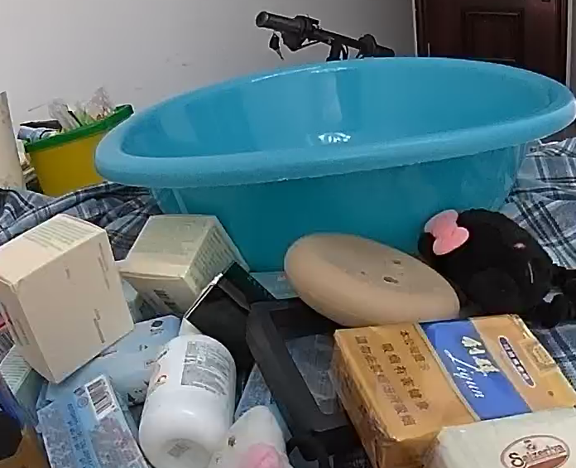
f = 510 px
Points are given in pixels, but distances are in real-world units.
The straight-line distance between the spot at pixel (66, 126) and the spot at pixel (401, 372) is 555 mm.
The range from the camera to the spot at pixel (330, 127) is 522 mm.
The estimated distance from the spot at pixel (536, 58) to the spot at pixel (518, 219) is 4033 mm.
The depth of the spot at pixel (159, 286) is 276 mm.
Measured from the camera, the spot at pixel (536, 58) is 3631 mm away.
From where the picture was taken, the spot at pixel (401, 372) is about 166 mm away.
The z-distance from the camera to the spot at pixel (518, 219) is 323 mm.
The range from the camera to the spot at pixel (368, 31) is 2827 mm.
